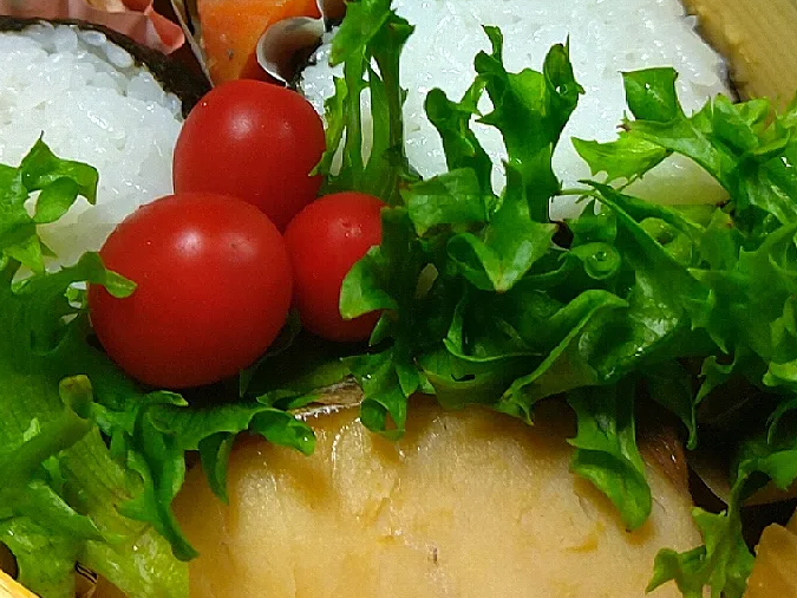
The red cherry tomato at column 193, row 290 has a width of 26 mm.
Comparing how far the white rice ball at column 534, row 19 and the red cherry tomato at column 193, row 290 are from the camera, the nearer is the red cherry tomato.
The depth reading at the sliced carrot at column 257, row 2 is 281 mm.
